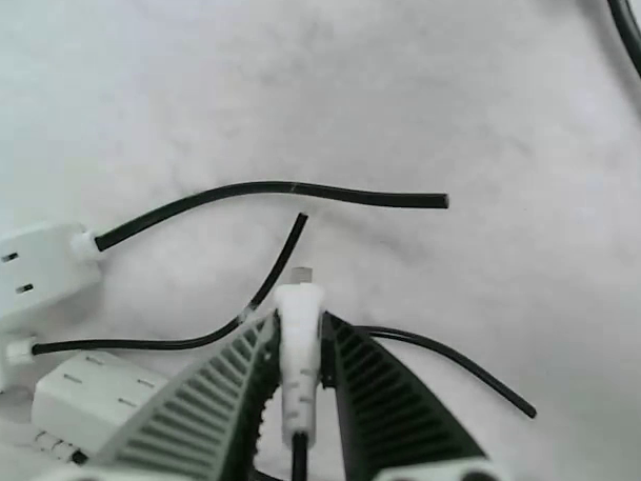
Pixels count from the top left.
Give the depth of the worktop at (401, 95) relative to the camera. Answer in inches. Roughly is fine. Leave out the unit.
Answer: 6
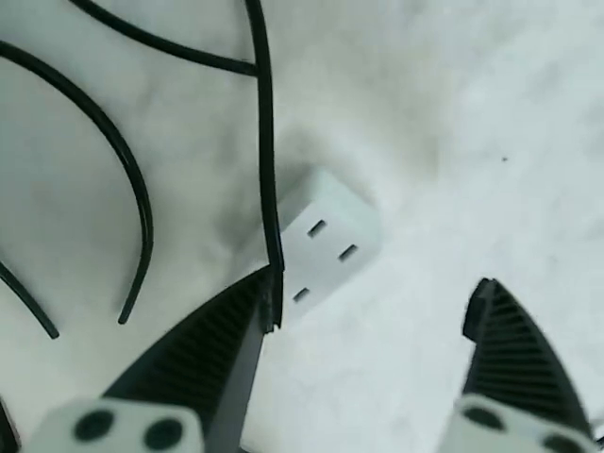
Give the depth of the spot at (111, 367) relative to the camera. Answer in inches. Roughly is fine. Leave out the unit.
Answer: 8
